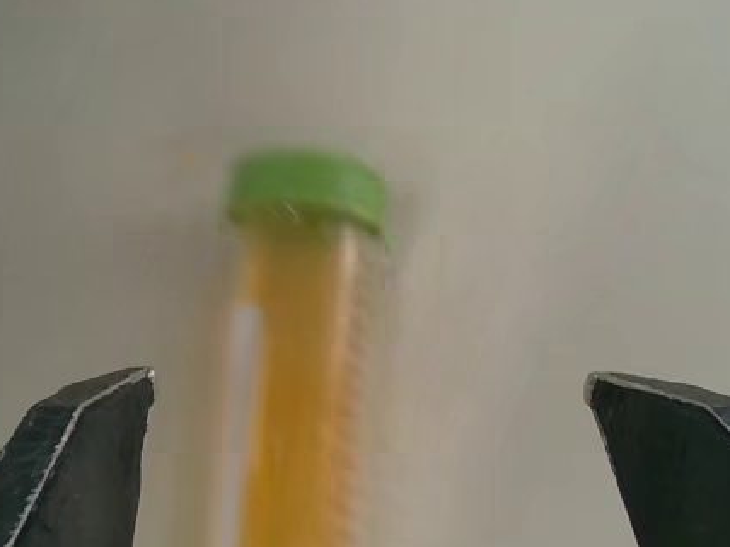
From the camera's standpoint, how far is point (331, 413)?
0.138 metres

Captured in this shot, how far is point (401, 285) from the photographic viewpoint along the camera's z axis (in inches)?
6.53

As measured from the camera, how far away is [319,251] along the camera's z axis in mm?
142

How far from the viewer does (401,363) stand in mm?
161

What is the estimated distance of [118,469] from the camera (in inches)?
3.14

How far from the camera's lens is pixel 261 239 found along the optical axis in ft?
0.467

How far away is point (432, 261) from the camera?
0.553 feet

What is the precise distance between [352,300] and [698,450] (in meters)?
0.082

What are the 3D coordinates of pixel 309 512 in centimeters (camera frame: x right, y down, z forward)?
(-1.1, 4.8, 13.2)

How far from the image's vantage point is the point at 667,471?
8.3 centimetres

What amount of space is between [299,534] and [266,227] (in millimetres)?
63

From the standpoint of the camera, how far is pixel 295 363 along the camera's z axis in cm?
13.6

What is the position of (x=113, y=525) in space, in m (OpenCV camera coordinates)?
(-0.030, 0.030, 0.076)

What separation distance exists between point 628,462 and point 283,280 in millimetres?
75

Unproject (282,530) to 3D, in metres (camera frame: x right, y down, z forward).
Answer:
(-0.016, 0.051, 0.129)
